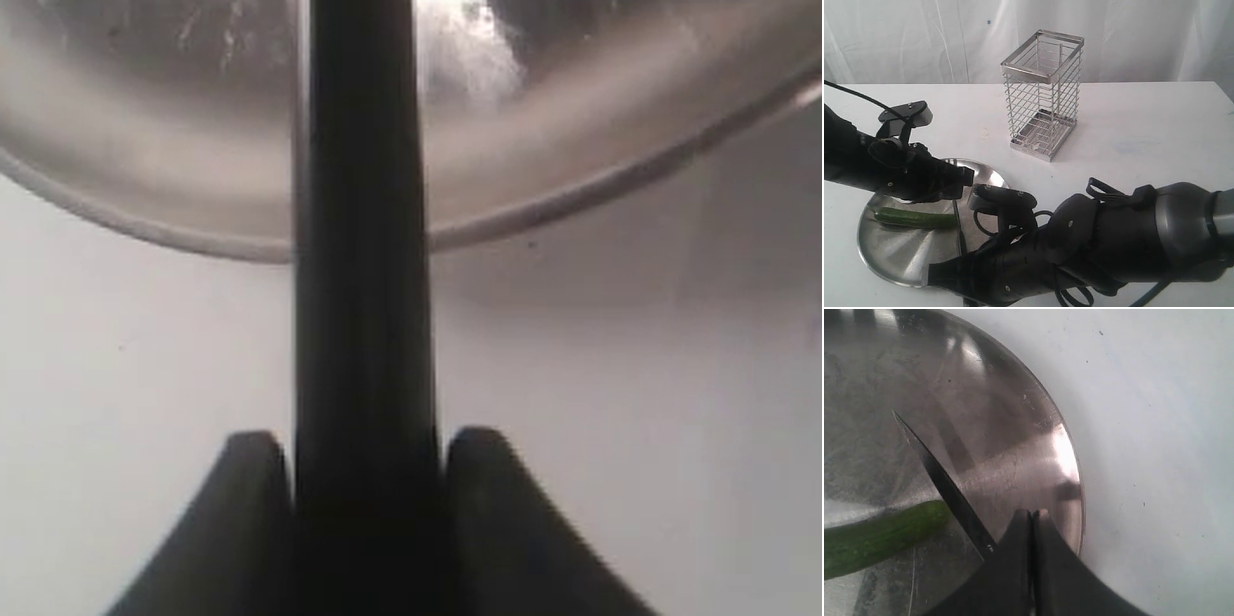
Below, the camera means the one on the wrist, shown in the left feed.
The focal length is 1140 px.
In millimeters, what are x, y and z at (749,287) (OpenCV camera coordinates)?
(43, -3, 149)

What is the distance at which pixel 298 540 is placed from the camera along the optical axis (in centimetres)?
9.8

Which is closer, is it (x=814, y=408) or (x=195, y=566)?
(x=195, y=566)

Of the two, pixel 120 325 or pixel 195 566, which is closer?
pixel 195 566

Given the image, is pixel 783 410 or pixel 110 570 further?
pixel 110 570

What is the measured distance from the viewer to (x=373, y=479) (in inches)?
4.10

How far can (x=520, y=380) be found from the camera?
164 mm

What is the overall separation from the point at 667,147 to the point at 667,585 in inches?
2.25

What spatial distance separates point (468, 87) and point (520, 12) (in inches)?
0.48

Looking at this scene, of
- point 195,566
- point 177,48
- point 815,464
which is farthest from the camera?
point 177,48

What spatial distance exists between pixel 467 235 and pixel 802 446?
1.97 inches

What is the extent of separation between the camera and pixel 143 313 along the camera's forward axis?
0.643ft

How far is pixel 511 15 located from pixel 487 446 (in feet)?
0.237

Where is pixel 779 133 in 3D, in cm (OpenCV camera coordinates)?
(4.6, -2.2, 14.7)

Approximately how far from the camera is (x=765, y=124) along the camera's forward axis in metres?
0.147

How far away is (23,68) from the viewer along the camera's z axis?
188 mm

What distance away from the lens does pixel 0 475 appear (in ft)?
0.696

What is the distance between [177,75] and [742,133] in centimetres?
8.6

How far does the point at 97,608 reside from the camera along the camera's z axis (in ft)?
0.661

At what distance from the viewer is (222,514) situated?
0.097 m

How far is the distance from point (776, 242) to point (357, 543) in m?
0.076

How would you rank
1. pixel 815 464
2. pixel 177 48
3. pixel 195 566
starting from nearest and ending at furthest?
1. pixel 195 566
2. pixel 815 464
3. pixel 177 48

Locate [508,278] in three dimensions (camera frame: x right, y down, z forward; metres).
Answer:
(0.014, -0.004, 0.164)
